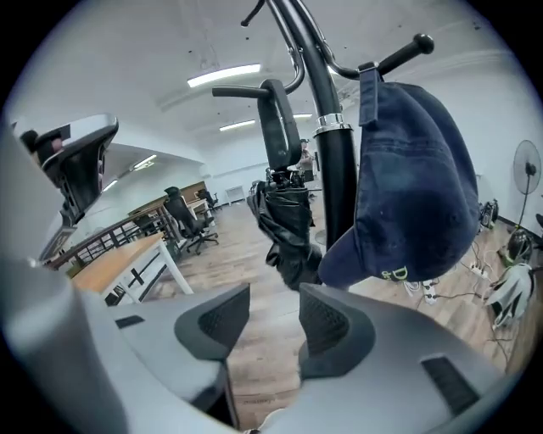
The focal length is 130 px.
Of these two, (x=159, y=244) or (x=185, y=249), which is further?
(x=185, y=249)

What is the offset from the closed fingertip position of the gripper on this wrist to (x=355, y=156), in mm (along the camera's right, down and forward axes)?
(115, -134, 34)

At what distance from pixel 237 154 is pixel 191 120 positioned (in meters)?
2.227

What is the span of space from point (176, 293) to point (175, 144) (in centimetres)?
394.0

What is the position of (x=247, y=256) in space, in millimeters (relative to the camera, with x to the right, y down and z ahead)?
(-385, 572, 1865)

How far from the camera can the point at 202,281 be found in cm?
146.6

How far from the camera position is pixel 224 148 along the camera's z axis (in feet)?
15.678

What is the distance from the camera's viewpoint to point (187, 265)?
1.854 metres

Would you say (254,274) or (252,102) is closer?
(254,274)

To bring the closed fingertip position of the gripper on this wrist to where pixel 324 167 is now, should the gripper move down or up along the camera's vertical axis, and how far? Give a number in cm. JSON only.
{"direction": "up", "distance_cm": 12.2}

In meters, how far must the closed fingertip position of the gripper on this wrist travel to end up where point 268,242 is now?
2.048

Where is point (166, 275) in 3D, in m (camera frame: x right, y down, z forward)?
(-1.723, 0.920, 1.626)

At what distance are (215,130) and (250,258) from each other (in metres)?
5.199

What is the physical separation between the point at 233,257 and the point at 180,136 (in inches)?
166.70

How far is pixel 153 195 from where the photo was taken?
14.741ft

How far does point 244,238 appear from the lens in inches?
95.95

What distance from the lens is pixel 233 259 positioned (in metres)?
1.848

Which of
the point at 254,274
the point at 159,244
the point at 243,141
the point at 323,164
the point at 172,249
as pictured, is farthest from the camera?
the point at 243,141

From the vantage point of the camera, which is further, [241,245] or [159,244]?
[241,245]

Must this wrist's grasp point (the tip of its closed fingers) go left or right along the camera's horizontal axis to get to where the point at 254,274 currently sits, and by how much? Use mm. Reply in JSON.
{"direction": "left", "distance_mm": 223}

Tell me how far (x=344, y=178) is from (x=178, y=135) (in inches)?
195.91

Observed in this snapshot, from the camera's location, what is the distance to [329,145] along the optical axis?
140 millimetres

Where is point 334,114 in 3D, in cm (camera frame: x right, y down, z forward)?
(7.7, -13.1, 12.5)

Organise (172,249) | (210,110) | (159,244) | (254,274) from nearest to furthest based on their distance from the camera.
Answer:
(159,244) < (254,274) < (172,249) < (210,110)

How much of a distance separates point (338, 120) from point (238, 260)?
1922 mm

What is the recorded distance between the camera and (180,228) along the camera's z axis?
1.863m

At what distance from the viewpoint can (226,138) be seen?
182.76 inches
